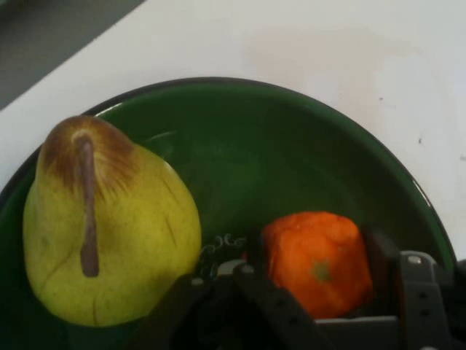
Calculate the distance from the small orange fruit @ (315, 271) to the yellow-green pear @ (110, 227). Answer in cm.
7.5 cm
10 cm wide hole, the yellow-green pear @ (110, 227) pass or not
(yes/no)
Yes
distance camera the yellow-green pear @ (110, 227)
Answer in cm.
15.0 cm
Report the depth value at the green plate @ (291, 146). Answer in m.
0.250 m
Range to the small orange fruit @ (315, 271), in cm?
16.1 cm
